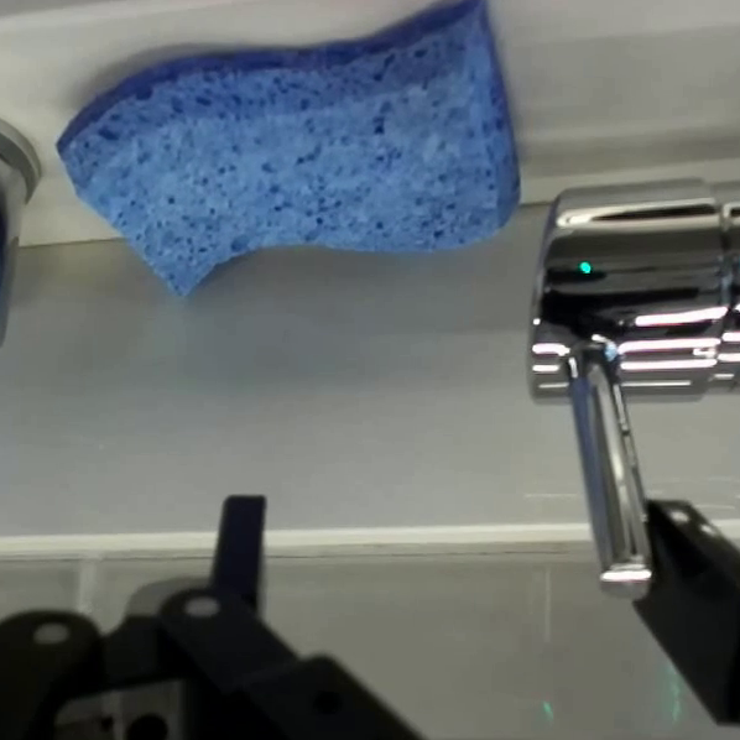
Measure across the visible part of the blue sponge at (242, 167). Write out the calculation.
Real size: about 10.8 cm
Opposite edges: (85, 200), (507, 113)
Size in the image = sqrt((507 - 85)^2 + (200 - 113)^2) = 431 px
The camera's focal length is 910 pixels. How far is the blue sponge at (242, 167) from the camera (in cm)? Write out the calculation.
Distance from the camera = focal length * real size / size in the image = 910 * 10.8 / 431 = 22.8 cm
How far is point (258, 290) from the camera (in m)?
0.282
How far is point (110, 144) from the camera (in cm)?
22.1
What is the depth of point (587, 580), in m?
0.247
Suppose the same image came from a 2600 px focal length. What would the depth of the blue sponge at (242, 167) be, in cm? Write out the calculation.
Distance from the camera = focal length * real size / size in the image = 2600 * 10.8 / 431 = 65.2 cm
